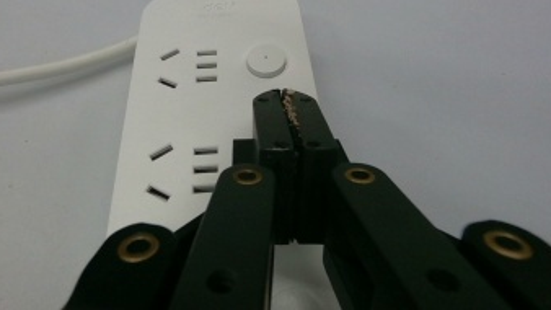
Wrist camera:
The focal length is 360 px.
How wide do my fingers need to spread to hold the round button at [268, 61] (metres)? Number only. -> 0.014
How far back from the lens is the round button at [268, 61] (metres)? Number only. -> 0.123
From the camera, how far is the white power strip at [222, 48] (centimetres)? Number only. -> 13.0
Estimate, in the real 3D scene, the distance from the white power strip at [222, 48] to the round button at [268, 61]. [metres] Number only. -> 0.019
